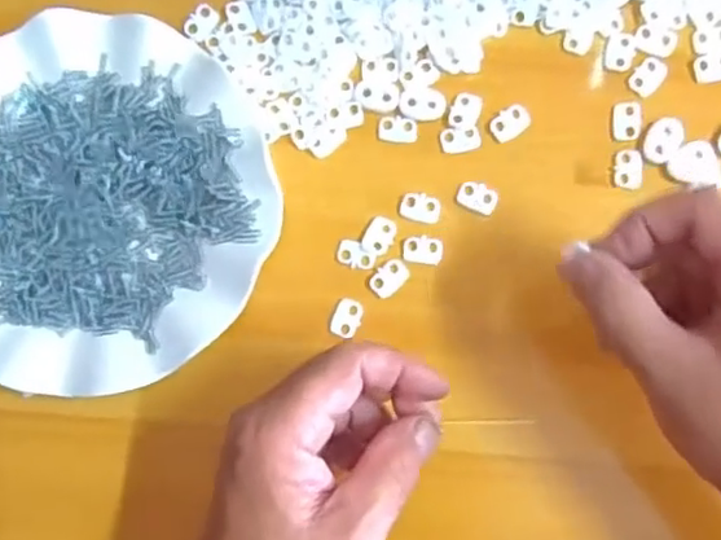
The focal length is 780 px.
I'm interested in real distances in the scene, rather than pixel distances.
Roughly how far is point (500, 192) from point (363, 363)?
0.137 meters

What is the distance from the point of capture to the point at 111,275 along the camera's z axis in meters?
0.388

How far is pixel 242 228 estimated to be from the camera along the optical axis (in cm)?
37.8

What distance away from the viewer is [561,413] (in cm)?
38.7

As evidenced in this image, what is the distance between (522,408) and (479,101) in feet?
0.507

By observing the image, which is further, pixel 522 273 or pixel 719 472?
pixel 522 273

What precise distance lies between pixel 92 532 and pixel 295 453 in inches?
6.07

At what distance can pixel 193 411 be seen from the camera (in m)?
0.394

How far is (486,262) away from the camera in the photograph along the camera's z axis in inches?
15.42

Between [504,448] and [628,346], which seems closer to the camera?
[628,346]

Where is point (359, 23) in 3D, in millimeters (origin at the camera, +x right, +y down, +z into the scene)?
(-1, -123, 404)

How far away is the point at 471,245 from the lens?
392 mm

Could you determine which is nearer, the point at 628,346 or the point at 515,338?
the point at 628,346

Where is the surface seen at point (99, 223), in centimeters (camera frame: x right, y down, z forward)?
(-13.0, -2.3, 38.9)

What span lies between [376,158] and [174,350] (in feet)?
0.454

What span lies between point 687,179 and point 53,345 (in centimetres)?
32.1

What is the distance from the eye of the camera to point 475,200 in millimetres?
393

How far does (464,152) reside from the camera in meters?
0.398

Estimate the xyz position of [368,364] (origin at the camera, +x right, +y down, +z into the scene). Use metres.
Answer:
(0.003, 0.037, 0.302)

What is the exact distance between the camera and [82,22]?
0.393 m

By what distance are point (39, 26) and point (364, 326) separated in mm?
218
